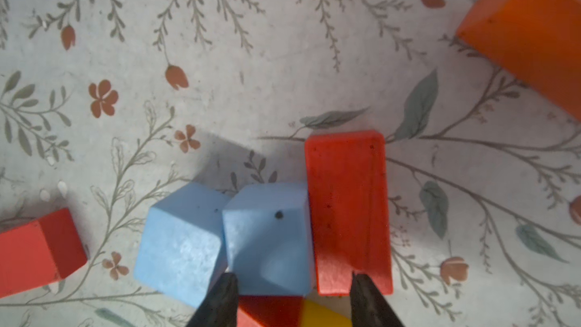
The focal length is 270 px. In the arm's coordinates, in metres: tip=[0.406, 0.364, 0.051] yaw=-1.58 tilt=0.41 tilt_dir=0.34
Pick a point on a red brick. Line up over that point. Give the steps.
Red brick: pixel (347, 213)
Where the gripper would land: (295, 290)
Gap right in the image ≈ 0.018 m
Gap up in the image ≈ 0.022 m
Image right, in the arm's axes = (cos(yaw), sin(yaw)) = (cos(-1.58), sin(-1.58)) = (-0.009, -1.000)
Image up, in the arm's axes = (-sin(yaw), cos(yaw)) = (1.000, -0.009)
Move = gap right × image right + gap up × image up = 0.018 × (-0.009, -1.000) + 0.022 × (1.000, -0.009) = (0.022, -0.018) m
Goal = tip + move = (0.406, 0.364) + (0.022, -0.018) = (0.428, 0.346) m
Distance to move = √(0.022² + (-0.018)²) = 0.028 m
Lined up before the move (within 0.02 m)? 0.028 ≥ 0.02, so no
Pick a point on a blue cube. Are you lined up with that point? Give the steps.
Blue cube: pixel (268, 234)
Where the gripper would land: (295, 290)
Gap right in the image ≈ -0.009 m
Gap up in the image ≈ 0.018 m
Image right, in the arm's axes = (cos(yaw), sin(yaw)) = (cos(-1.58), sin(-1.58)) = (-0.009, -1.000)
Image up, in the arm's axes = (-sin(yaw), cos(yaw)) = (1.000, -0.009)
Move = gap right × image right + gap up × image up = -0.009 × (-0.009, -1.000) + 0.018 × (1.000, -0.009) = (0.018, 0.009) m
Goal = tip + move = (0.406, 0.364) + (0.018, 0.009) = (0.424, 0.373) m
Distance to move = √(0.018² + 0.009²) = 0.02012 m
Lined up (within 0.02 m)? 0.02012 ≥ 0.02, so no
